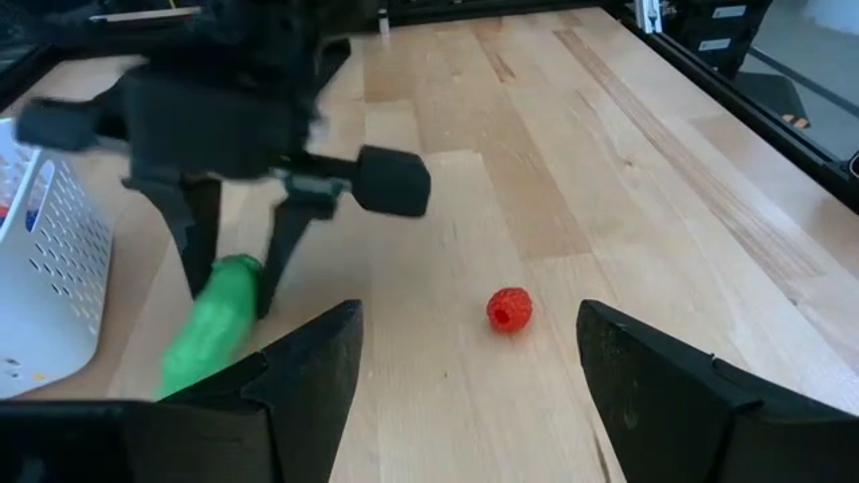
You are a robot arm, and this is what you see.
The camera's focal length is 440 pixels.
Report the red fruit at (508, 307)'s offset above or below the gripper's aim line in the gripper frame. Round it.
The up/down offset of the red fruit at (508, 307) from the tool axis, in the gripper's frame, is 5 cm down.
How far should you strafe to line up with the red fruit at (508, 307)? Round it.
In the left-right direction, the red fruit at (508, 307) is displaced from the claw by 3 cm right.
